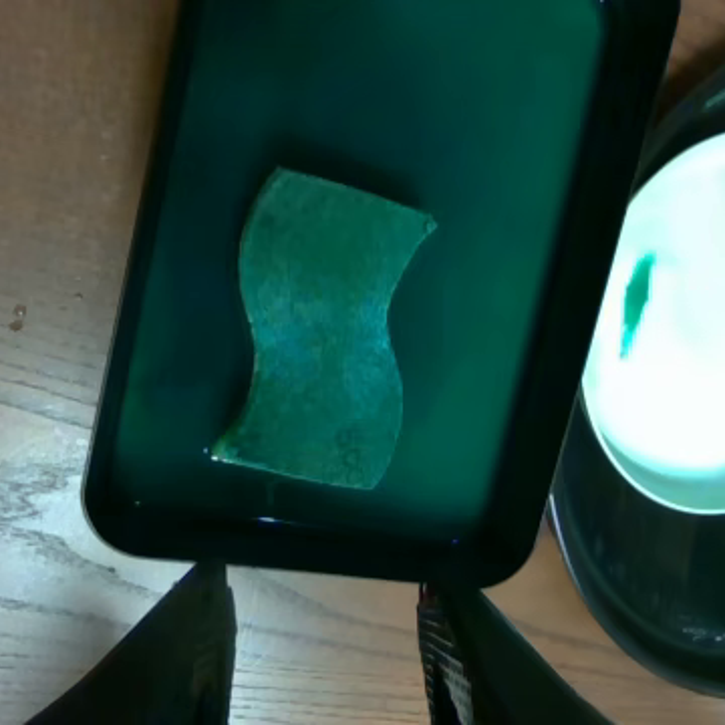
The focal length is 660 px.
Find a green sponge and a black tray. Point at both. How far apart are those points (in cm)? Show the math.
Green sponge: at (333, 240), depth ≈ 24.7 cm
Black tray: at (377, 93), depth ≈ 27.0 cm
Offset across the image ≈ 6.8 cm
Depth offset = 27.0 − 24.7 = 2.3 cm
Total distance = √(offset across the image² + depth offset²) = √(6.8² + 2.3²) = 7.2 cm
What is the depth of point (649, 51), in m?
0.27
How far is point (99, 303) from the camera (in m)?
0.26
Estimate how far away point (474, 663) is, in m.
0.07
